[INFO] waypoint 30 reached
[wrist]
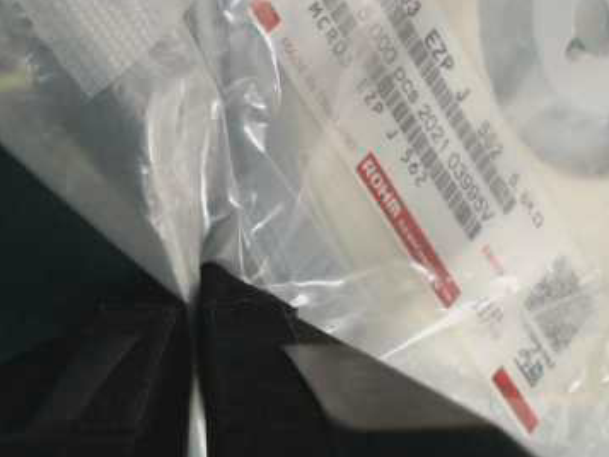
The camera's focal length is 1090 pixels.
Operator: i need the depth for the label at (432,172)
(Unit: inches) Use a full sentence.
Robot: The range from the camera to the label at (432,172) is 7.3 inches.
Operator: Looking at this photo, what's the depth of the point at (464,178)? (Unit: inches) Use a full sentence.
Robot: In camera coordinates, the point at (464,178) has a depth of 7.4 inches.
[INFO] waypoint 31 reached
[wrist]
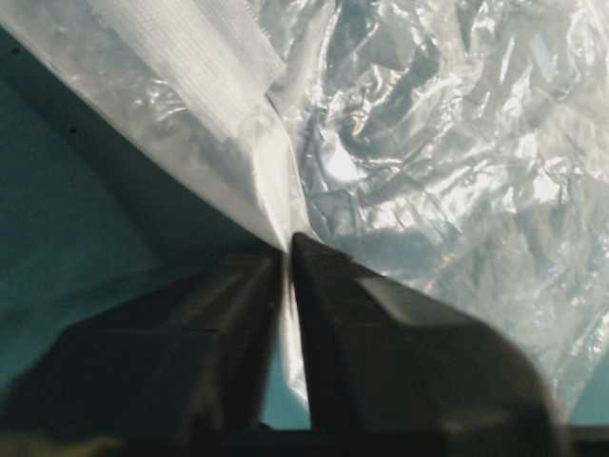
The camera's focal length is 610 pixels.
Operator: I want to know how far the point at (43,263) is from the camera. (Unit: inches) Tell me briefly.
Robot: The point at (43,263) sits 4.8 inches from the camera.
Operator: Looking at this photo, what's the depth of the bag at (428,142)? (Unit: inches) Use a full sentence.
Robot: The range from the camera to the bag at (428,142) is 7.3 inches.
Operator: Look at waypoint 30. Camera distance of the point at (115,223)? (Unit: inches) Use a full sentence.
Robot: From the look of it, the point at (115,223) is 6.2 inches from the camera.
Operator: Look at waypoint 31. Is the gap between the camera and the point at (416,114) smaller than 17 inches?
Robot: yes
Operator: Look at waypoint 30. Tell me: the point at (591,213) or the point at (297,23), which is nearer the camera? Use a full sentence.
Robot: Of the two, the point at (591,213) and the point at (297,23), the one nearest the camera is the point at (297,23).
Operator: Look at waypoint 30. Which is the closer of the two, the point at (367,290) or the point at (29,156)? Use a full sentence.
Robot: When the point at (367,290) and the point at (29,156) are compared by distance to the camera, the closer is the point at (29,156).
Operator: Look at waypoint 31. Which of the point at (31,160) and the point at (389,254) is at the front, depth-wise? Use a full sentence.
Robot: Comparing how far the point at (31,160) and the point at (389,254) are from the camera, the nearer is the point at (31,160).
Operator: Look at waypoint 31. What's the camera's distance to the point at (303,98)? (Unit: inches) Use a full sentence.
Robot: Along the camera's viewing axis, the point at (303,98) is 6.6 inches out.
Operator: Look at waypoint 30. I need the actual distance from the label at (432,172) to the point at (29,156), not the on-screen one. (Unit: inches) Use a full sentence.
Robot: The distance of the label at (432,172) from the point at (29,156) is about 2.7 inches.
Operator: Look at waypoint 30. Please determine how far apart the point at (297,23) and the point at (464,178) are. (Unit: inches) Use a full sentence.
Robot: distance from the point at (297,23) to the point at (464,178) is roughly 1.6 inches
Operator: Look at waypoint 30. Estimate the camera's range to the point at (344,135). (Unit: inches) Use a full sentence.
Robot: The distance from the camera to the point at (344,135) is 7.0 inches.
